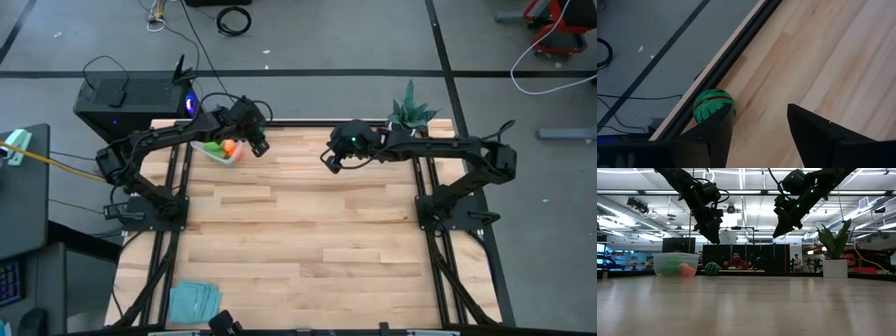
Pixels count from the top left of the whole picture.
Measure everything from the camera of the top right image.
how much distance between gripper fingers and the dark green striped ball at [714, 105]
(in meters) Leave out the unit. 0.109
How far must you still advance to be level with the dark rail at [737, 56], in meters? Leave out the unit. 0.177
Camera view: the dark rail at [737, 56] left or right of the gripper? left
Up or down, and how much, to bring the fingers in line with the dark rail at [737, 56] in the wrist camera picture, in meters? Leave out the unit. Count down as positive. -0.012
